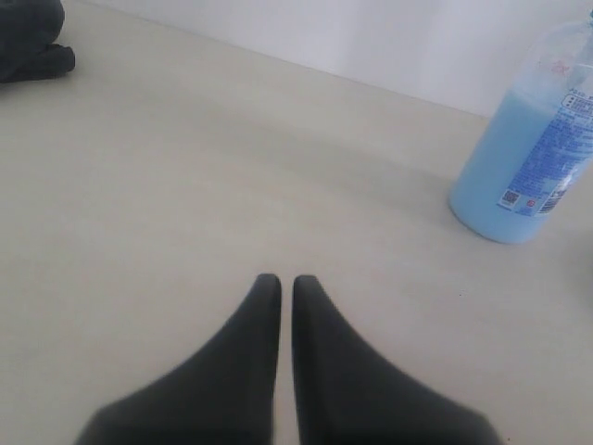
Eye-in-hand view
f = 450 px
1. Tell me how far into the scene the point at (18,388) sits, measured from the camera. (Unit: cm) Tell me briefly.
23.8 cm from the camera.
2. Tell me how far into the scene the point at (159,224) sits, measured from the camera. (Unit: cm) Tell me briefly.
35.2 cm from the camera.
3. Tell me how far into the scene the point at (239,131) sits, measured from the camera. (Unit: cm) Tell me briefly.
48.2 cm from the camera.
